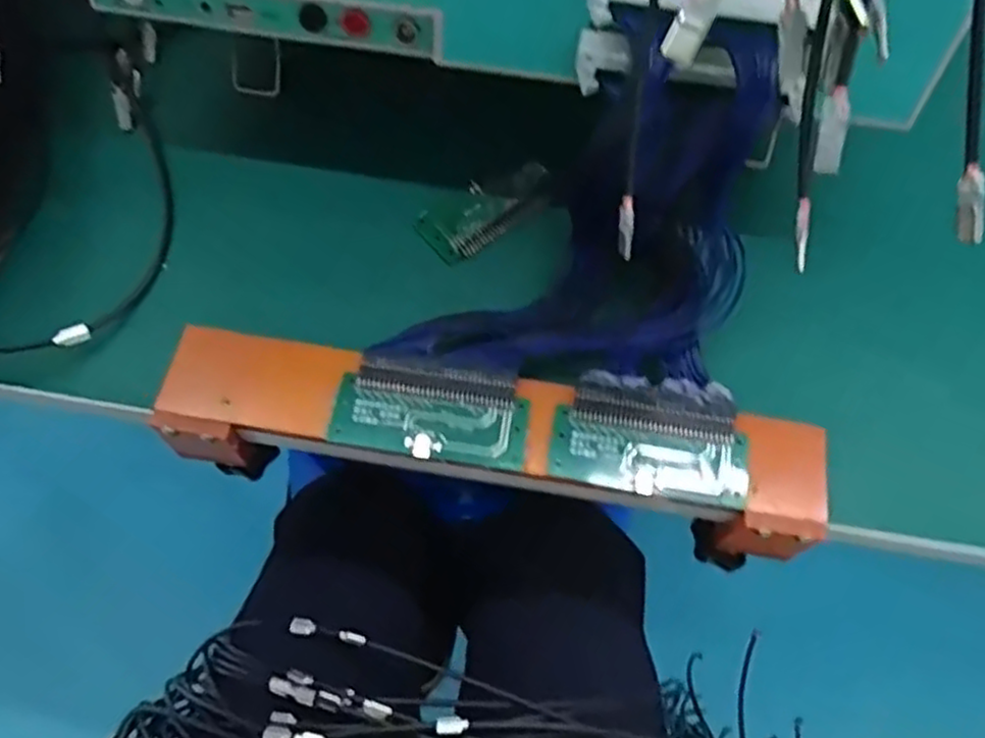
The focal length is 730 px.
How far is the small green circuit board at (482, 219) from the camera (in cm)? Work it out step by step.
Edge pixels: (429, 247), (546, 169)
Real size ≈ 8.3 cm
Size in pixels = sqrt((546 - 429)^2 + (247 - 169)^2) = 141 px
Distance from the camera = focal length * real size / size in pixels = 730 * 8.3 / 141 = 43.0 cm
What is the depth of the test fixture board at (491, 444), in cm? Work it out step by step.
Edge pixels: (162, 380), (829, 508)
Real size ≈ 35.6 cm
Size in pixels = sqrt((829 - 162)^2 + (508 - 380)^2) = 679 px
Distance from the camera = focal length * real size / size in pixels = 730 * 35.6 / 679 = 38.3 cm
